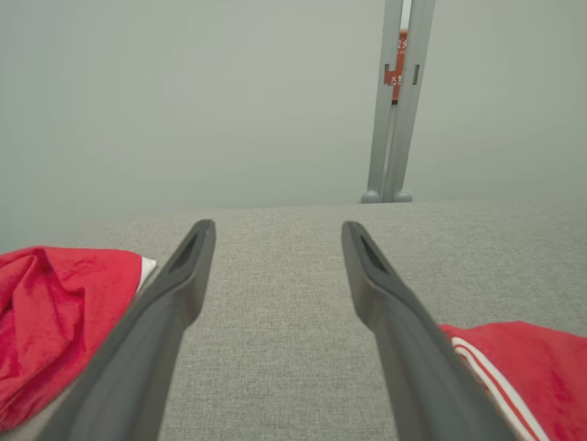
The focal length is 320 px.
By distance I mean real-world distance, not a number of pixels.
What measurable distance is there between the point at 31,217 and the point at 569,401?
97.1 cm

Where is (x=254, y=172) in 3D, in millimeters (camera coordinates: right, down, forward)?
(-85, -106, 692)

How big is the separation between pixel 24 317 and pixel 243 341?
157 millimetres

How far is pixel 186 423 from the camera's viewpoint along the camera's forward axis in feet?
0.588

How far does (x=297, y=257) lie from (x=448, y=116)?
1.671ft

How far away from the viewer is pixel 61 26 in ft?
1.727

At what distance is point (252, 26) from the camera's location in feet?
1.799

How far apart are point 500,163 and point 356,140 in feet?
1.013

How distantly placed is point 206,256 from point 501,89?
71.8 cm

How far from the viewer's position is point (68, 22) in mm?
524

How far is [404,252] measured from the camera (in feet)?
1.020

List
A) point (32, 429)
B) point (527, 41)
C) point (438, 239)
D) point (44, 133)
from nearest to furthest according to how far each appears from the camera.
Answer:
point (32, 429)
point (438, 239)
point (527, 41)
point (44, 133)

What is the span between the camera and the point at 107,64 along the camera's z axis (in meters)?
0.564

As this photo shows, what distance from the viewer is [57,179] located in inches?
26.62

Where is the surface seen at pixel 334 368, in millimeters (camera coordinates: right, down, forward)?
(27, 96, 208)

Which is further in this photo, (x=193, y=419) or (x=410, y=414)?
(x=193, y=419)

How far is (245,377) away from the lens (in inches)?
7.97

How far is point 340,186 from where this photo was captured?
71.8cm

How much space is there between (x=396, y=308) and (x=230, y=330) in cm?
18.4

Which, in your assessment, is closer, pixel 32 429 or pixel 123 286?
pixel 32 429

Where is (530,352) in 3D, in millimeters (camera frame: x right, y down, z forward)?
(136, 76, 189)

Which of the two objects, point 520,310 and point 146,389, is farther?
point 520,310

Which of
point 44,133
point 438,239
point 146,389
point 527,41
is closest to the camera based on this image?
point 146,389
